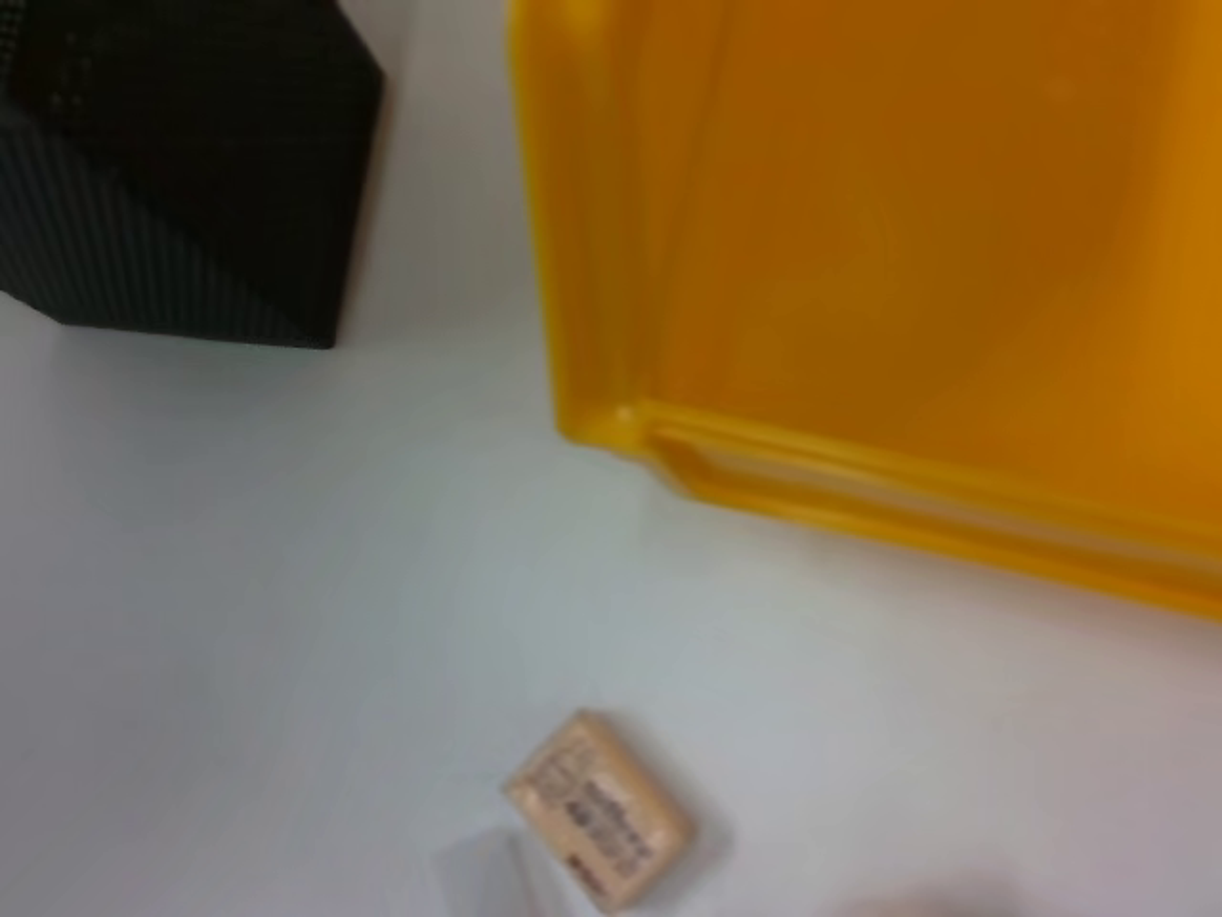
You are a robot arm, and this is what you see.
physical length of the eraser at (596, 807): 33 mm.
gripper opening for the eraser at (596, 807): 23 mm.
